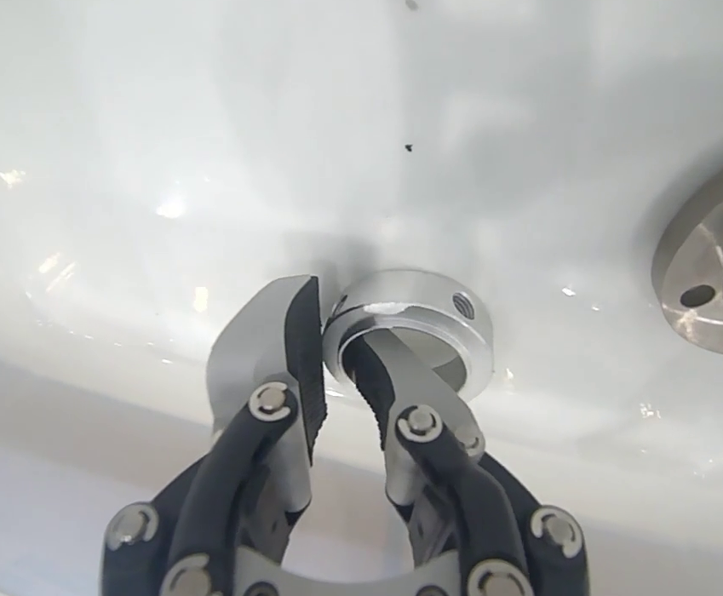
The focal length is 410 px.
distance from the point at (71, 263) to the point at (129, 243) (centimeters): 3.1
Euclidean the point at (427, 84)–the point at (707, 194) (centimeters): 5.8
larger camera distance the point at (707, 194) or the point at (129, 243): point at (129, 243)
